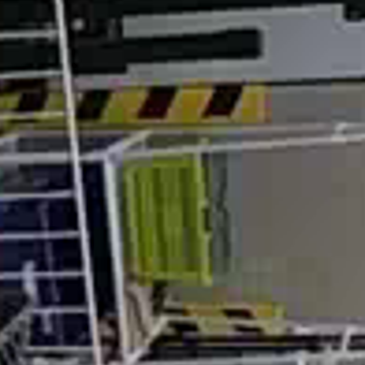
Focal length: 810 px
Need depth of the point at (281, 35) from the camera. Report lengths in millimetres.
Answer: around 2170 millimetres
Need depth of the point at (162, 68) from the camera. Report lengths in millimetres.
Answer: around 2299 millimetres
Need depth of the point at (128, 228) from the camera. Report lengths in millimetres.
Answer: around 2010 millimetres
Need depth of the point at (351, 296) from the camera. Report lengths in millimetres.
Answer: around 2237 millimetres
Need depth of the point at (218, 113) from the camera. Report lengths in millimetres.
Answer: around 2173 millimetres
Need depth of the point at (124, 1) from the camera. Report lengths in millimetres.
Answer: around 1452 millimetres
